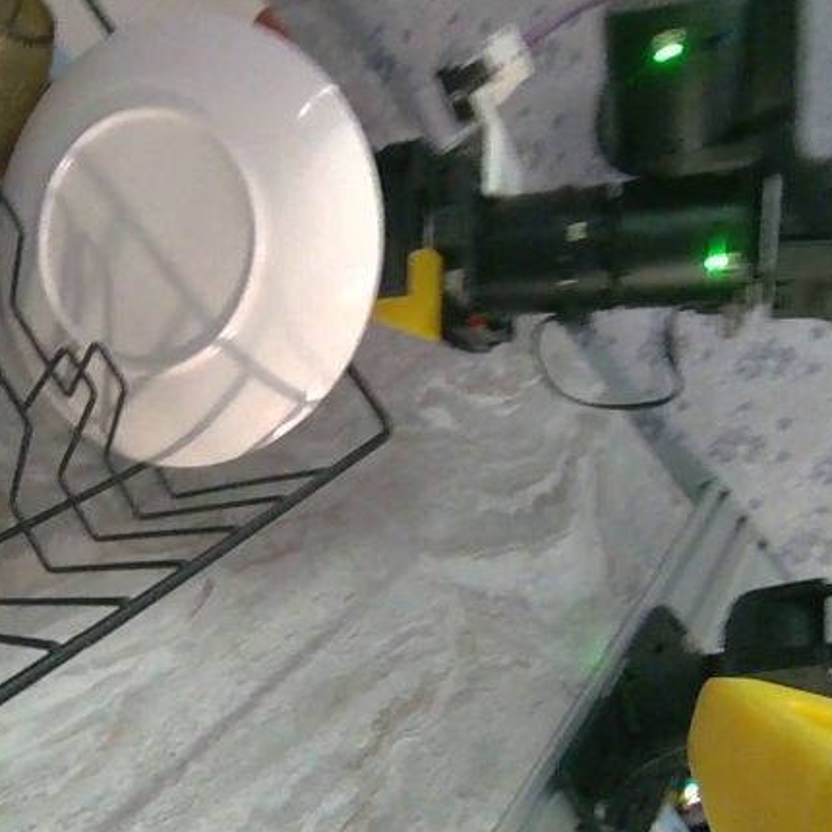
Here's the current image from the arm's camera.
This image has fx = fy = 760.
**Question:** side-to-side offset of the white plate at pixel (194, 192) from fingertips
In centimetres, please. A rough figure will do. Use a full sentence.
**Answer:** Measured sideways from the fingers, the position of the white plate at pixel (194, 192) is 5 cm to the left.

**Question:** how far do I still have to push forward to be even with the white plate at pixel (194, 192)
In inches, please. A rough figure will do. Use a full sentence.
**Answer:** The forward offset of the white plate at pixel (194, 192) from the gripper's fingertips along the gripper's pointing direction is 10 in.

